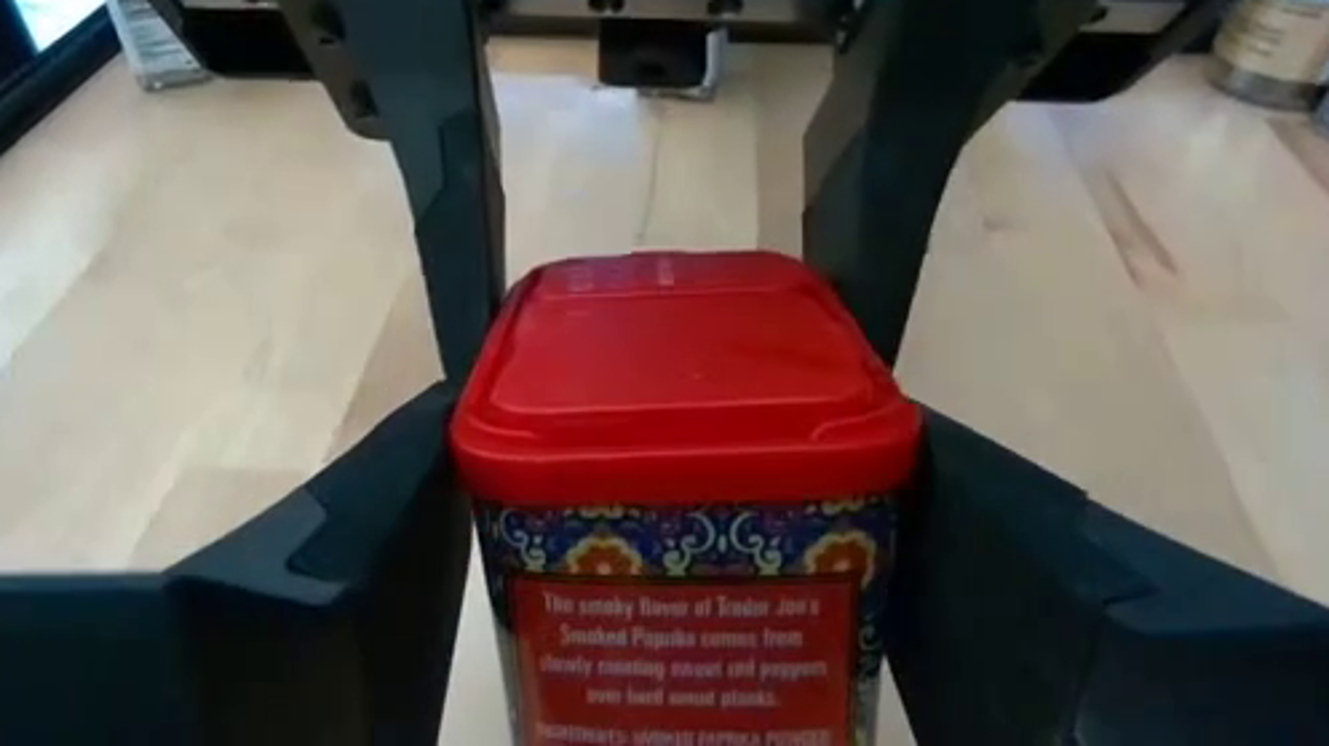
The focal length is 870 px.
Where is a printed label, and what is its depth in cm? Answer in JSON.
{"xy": [701, 664], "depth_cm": 8.5}
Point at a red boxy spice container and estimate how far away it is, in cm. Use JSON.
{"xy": [685, 434], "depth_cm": 8.1}
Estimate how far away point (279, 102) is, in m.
0.47
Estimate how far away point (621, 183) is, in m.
0.40
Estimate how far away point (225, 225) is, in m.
0.39
